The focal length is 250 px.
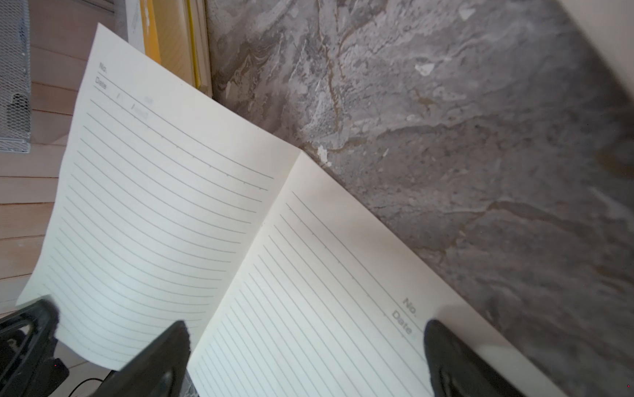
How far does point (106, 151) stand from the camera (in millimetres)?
141

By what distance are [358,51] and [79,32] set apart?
0.74 metres

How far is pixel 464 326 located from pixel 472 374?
0.02 metres

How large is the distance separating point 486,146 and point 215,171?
13.1 centimetres

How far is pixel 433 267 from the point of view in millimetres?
100

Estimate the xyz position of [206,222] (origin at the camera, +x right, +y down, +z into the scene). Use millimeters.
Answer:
(-70, 14, 153)

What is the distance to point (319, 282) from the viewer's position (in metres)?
0.14

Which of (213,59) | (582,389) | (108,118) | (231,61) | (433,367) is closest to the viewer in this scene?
(582,389)

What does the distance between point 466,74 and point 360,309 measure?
104 mm

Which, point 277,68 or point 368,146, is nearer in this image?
point 368,146

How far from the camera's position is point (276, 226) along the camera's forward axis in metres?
0.16

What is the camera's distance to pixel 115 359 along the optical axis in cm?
17.6

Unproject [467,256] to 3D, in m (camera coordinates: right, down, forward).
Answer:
(0.055, 0.020, 0.092)

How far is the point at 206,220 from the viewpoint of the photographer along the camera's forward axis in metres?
0.15

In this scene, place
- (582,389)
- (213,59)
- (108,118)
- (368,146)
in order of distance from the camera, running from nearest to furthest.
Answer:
(582,389) < (368,146) < (108,118) < (213,59)

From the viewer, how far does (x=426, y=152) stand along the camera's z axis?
0.328 ft

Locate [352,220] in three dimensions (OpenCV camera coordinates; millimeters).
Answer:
(17, 10, 125)

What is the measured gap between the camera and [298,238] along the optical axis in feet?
0.49

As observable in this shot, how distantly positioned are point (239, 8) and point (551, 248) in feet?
0.75

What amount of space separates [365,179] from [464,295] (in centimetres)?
5.9

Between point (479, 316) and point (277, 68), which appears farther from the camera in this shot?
point (277, 68)

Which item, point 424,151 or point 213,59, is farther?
point 213,59

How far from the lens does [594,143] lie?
7.0 cm
